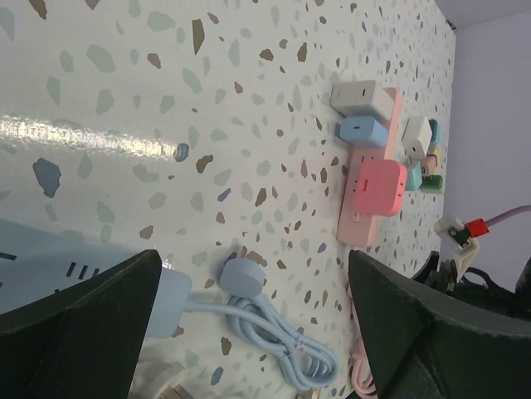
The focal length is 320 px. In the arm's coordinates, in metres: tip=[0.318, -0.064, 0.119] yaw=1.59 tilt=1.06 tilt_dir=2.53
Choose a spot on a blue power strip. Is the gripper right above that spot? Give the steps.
Blue power strip: at (41, 266)
Spot straight below the gripper: (142, 230)
Offset right in the picture ≈ -0.060 m
Offset up in the picture ≈ -0.012 m
Picture right, in the arm's axes = (cos(yaw), sin(yaw)) = (cos(1.59), sin(1.59)) = (-0.019, 1.000)
Picture up, in the arm's axes = (-sin(yaw), cos(yaw)) = (-1.000, -0.019)
Move = offset right * picture right + offset up * picture up = -0.060 * (-0.019, 1.000) + (-0.012) * (-1.000, -0.019) = (0.013, -0.060) m
New position = tip + move = (0.318, -0.064) + (0.013, -0.060) = (0.331, -0.124) m
Distance to move = sqrt(0.013^2 + (-0.060)^2) = 0.061 m
Lined up (within 0.02 m)? 0.061 >= 0.02, so no
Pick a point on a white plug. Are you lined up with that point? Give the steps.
White plug: at (362, 97)
Spot straight below the gripper: (142, 230)
Offset right in the picture ≈ 0.235 m
Offset up in the picture ≈ 0.128 m
Picture right, in the arm's axes = (cos(yaw), sin(yaw)) = (cos(1.59), sin(1.59)) = (-0.019, 1.000)
Picture up, in the arm's axes = (-sin(yaw), cos(yaw)) = (-1.000, -0.019)
Move = offset right * picture right + offset up * picture up = 0.235 * (-0.019, 1.000) + 0.128 * (-1.000, -0.019) = (-0.132, 0.233) m
New position = tip + move = (0.318, -0.064) + (-0.132, 0.233) = (0.186, 0.169) m
Distance to move = sqrt((-0.132)^2 + 0.233^2) = 0.268 m
Lined up (within 0.02 m)? 0.268 >= 0.02, so no
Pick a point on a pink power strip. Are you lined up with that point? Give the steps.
Pink power strip: at (355, 226)
Spot straight below the gripper: (142, 230)
Offset right in the picture ≈ 0.266 m
Offset up in the picture ≈ -0.021 m
Picture right, in the arm's axes = (cos(yaw), sin(yaw)) = (cos(1.59), sin(1.59)) = (-0.019, 1.000)
Picture up, in the arm's axes = (-sin(yaw), cos(yaw)) = (-1.000, -0.019)
Move = offset right * picture right + offset up * picture up = 0.266 * (-0.019, 1.000) + (-0.021) * (-1.000, -0.019) = (0.016, 0.266) m
New position = tip + move = (0.318, -0.064) + (0.016, 0.266) = (0.334, 0.202) m
Distance to move = sqrt(0.016^2 + 0.266^2) = 0.266 m
Lined up (within 0.02 m)? 0.266 >= 0.02, so no
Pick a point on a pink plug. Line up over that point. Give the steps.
Pink plug: at (377, 185)
Spot straight below the gripper: (142, 230)
Offset right in the picture ≈ 0.267 m
Offset up in the picture ≈ 0.030 m
Picture right, in the arm's axes = (cos(yaw), sin(yaw)) = (cos(1.59), sin(1.59)) = (-0.019, 1.000)
Picture up, in the arm's axes = (-sin(yaw), cos(yaw)) = (-1.000, -0.019)
Move = offset right * picture right + offset up * picture up = 0.267 * (-0.019, 1.000) + 0.030 * (-1.000, -0.019) = (-0.035, 0.266) m
New position = tip + move = (0.318, -0.064) + (-0.035, 0.266) = (0.283, 0.202) m
Distance to move = sqrt((-0.035)^2 + 0.266^2) = 0.268 m
Already lined up (within 0.02 m)? 0.268 >= 0.02, so no
